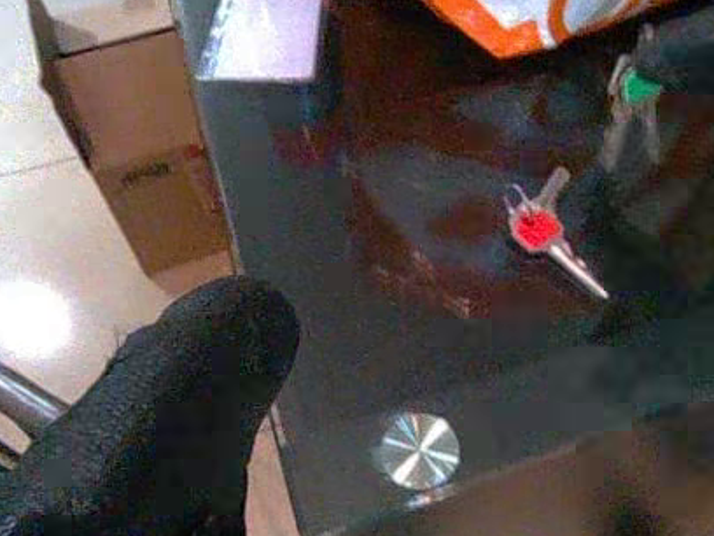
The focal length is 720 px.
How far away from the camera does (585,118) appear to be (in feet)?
1.133

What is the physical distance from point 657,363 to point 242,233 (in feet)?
0.617

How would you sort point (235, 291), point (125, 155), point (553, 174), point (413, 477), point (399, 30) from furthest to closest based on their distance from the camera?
1. point (125, 155)
2. point (399, 30)
3. point (553, 174)
4. point (413, 477)
5. point (235, 291)

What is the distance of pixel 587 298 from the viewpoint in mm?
290

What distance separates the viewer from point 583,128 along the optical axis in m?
0.342

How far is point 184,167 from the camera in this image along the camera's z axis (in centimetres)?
90.8

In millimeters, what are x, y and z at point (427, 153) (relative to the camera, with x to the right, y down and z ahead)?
(35, -56, 344)

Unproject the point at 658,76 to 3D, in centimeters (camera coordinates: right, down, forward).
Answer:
(11.6, -7.4, 26.2)

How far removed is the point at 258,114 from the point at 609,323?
0.667 feet

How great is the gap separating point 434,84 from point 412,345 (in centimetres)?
15.3

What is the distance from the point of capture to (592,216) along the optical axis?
1.024 feet

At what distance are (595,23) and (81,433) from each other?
363 mm

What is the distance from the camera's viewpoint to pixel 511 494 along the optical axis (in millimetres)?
281

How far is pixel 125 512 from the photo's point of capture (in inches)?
2.59

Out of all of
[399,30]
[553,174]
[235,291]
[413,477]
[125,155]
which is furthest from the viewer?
[125,155]

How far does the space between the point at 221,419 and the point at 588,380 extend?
0.217 metres

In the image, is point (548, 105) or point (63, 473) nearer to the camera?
point (63, 473)

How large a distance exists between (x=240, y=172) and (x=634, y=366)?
20.2cm

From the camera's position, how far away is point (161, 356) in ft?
0.255

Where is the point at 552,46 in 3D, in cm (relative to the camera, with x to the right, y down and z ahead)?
(10.4, -11.8, 36.9)

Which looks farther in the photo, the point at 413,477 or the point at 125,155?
the point at 125,155

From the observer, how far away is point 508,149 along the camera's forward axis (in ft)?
1.115
